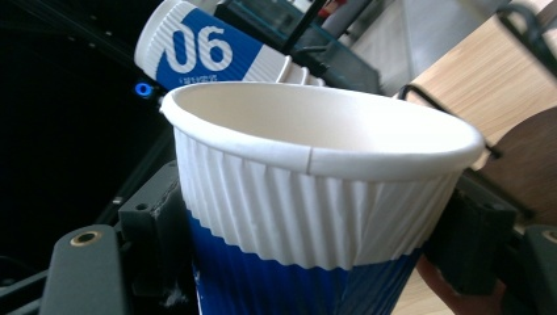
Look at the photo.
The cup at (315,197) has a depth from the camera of 0.050 m.
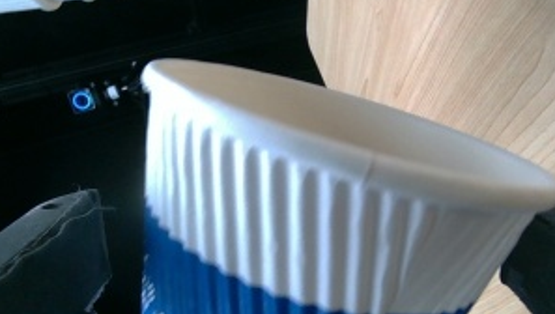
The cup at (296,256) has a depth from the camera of 0.058 m.
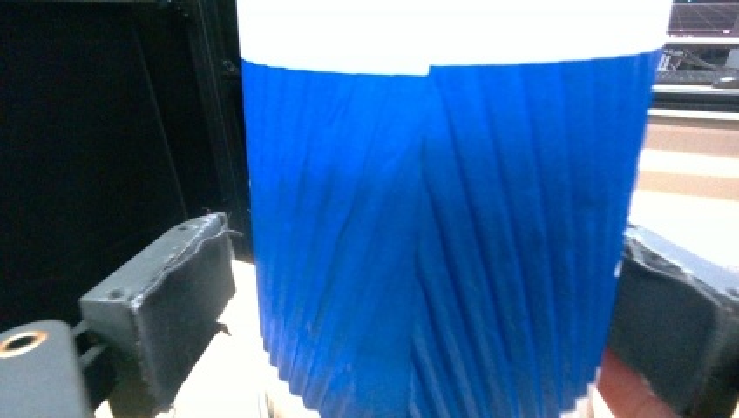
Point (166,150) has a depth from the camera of 1.154 m.
